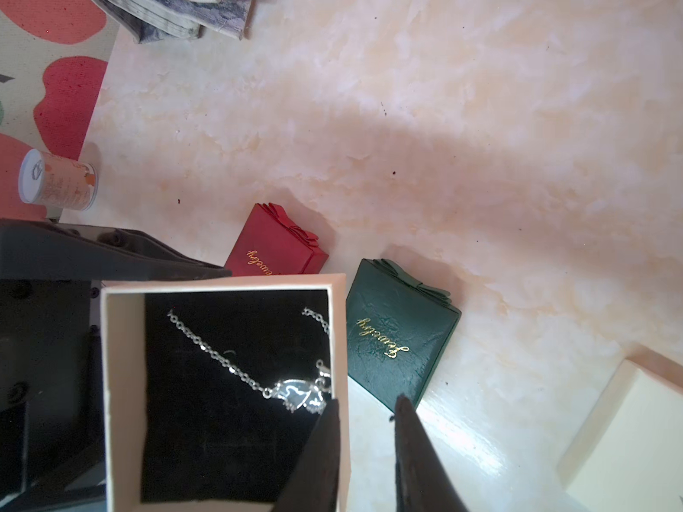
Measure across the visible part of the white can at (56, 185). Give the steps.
Real span ≈ 7.1 cm
Edge pixels: (53, 207), (62, 157)
Apparent span = √((62 − 53)² + (207 − 157)²) = 51 px
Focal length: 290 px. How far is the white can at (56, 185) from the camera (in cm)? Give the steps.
Distance from the camera = focal length × real span / apparent span = 290 × 7.1 / 51 = 40.4 cm
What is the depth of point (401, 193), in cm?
26.1
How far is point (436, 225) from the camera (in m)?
0.25
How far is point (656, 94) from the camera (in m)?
0.20
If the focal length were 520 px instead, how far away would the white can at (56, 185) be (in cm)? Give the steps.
Distance from the camera = focal length × real span / apparent span = 520 × 7.1 / 51 = 72.4 cm
